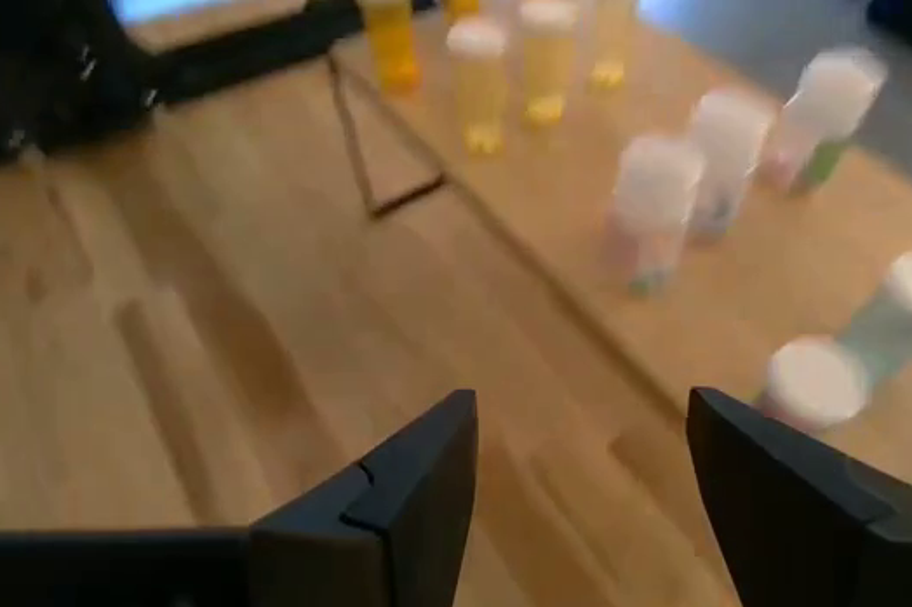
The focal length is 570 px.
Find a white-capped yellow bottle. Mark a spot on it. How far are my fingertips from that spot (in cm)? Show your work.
Where the fingertips would meet: pixel (593, 410), depth ~ 10.9 cm
White-capped yellow bottle: pixel (476, 40), depth ~ 25.5 cm
Forward = object depth - fingertip depth = 25.5 - 10.9 = 14.6 cm
Right of the fingertips ~ -3.9 cm
Down from the fingertips ~ -14.2 cm
Straight-line distance = sqrt(forward**2 + right**2 + down**2) = sqrt(14.6**2 + (-3.9)**2 + (-14.2)**2) = 20.7 cm
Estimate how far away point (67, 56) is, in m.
0.471
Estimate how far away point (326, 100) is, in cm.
55.8
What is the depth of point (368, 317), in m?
0.411
